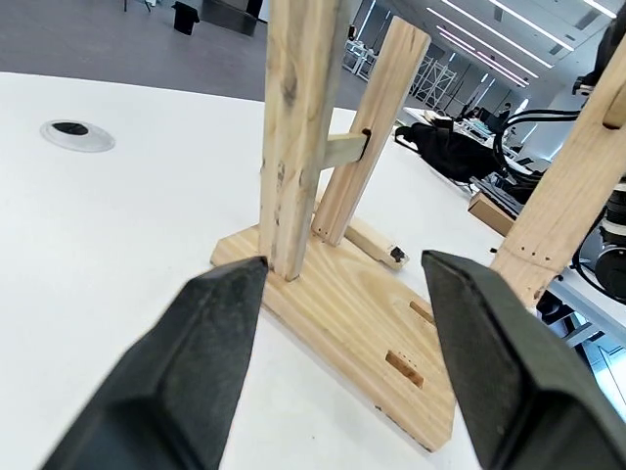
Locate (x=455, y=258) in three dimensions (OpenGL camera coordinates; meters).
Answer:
(0.035, -0.002, -0.084)

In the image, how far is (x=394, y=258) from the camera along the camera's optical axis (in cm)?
38.9

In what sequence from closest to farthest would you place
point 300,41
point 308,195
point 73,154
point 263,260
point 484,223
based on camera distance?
point 263,260 → point 300,41 → point 308,195 → point 73,154 → point 484,223

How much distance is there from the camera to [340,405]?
22.1 cm

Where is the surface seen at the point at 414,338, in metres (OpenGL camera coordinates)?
(0.078, -0.083, -0.279)

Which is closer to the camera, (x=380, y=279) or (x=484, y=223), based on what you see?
(x=380, y=279)

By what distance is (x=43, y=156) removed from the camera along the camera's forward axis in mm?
276

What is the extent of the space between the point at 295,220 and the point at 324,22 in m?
0.12

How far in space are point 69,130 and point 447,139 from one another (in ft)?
2.97

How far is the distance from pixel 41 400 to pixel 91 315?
0.06 m

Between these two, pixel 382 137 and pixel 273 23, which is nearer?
pixel 273 23

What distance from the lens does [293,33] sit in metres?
0.15

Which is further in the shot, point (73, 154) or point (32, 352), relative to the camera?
point (73, 154)

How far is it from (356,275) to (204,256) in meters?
0.15

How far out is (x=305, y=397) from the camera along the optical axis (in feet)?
0.70

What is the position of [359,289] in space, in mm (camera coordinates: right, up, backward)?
(29, -39, -296)

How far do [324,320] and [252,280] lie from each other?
0.16 metres

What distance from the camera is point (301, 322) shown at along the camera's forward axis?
9.53 inches

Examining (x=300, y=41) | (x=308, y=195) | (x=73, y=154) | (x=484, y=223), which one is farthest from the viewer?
(x=484, y=223)

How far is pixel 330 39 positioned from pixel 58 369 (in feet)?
0.76

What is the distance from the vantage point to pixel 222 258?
0.26 m

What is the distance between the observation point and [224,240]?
0.27 m

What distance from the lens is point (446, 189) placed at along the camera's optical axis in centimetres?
93.7
